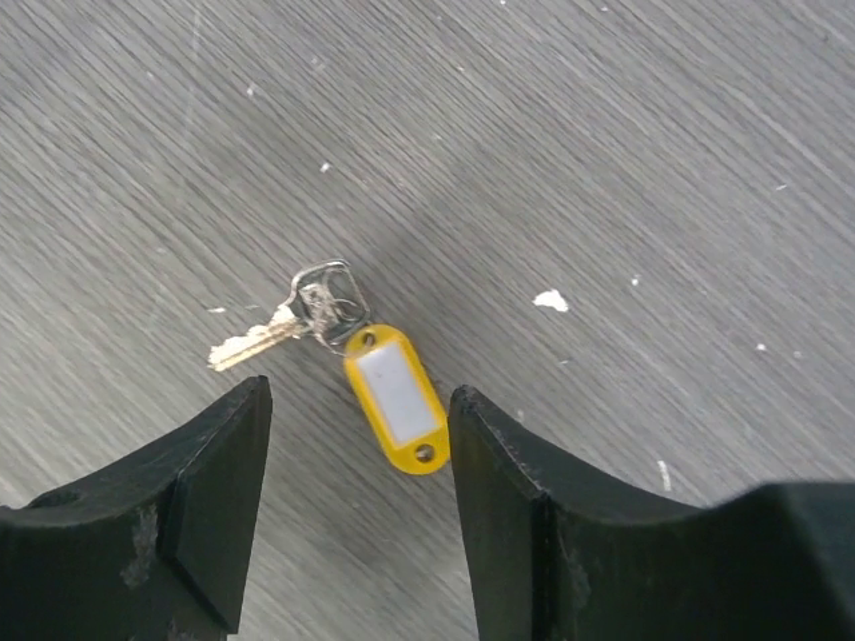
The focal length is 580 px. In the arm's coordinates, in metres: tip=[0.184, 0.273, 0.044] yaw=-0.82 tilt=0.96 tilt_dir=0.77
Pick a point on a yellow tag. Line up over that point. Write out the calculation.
Yellow tag: at (393, 387)
Where the gripper would land: (360, 394)
Gap right in the picture ≈ 0.010 m
Gap up in the picture ≈ 0.002 m
Picture right, in the arm's axes = (cos(yaw), sin(yaw)) = (cos(-0.82), sin(-0.82)) = (0.682, -0.731)
Picture up, in the arm's axes = (-sin(yaw), cos(yaw)) = (0.731, 0.682)
Move = gap right * picture right + gap up * picture up = 0.010 * (0.682, -0.731) + 0.002 * (0.731, 0.682) = (0.008, -0.006) m
Target = tip + move = (0.184, 0.273) + (0.008, -0.006) = (0.192, 0.267) m
Distance to move = sqrt(0.008^2 + (-0.006)^2) = 0.010 m
Lined up already (within 0.02 m)? 0.010 < 0.02, so yes
